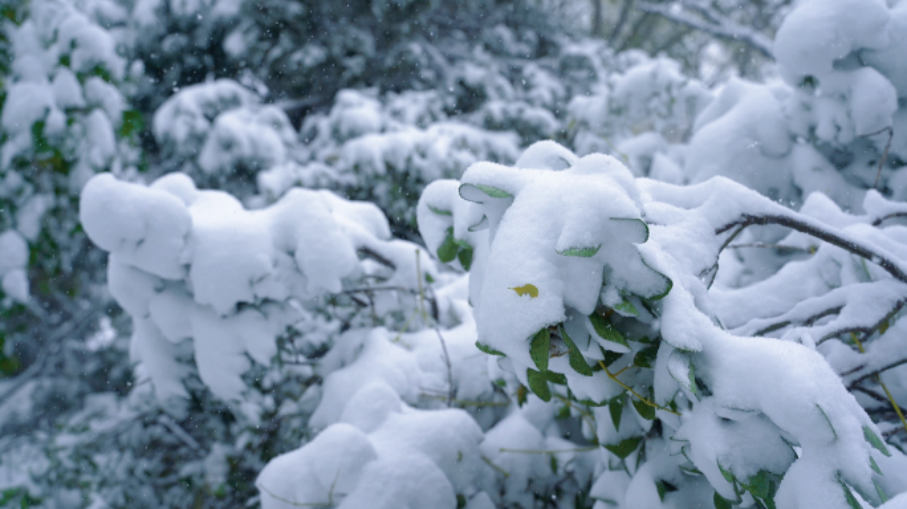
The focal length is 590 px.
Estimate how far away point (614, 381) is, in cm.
67.7
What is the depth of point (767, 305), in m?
0.855
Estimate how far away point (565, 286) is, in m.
0.575
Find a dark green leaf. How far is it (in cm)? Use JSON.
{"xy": [482, 192], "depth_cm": 62.7}
